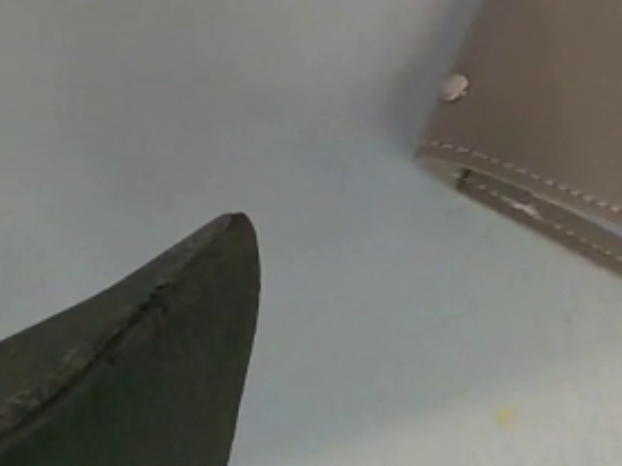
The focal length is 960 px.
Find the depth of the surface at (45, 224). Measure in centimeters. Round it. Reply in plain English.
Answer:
From the lens, the surface at (45, 224) is about 20 cm away.
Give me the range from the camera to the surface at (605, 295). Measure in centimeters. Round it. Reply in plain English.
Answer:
The range from the camera to the surface at (605, 295) is 20 cm.
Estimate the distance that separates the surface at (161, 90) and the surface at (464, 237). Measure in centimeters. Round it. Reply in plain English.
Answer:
Straight-line distance, the surface at (161, 90) to the surface at (464, 237): 7 cm.
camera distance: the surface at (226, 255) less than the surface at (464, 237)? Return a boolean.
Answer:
true
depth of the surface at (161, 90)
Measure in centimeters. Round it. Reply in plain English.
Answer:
In this image, the depth of the surface at (161, 90) is roughly 20 cm.
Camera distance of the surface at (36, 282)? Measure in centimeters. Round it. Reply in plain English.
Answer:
The distance from the camera to the surface at (36, 282) is 20 cm.
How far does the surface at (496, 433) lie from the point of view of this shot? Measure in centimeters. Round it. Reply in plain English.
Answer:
The z-distance from the camera to the surface at (496, 433) is 20 cm.
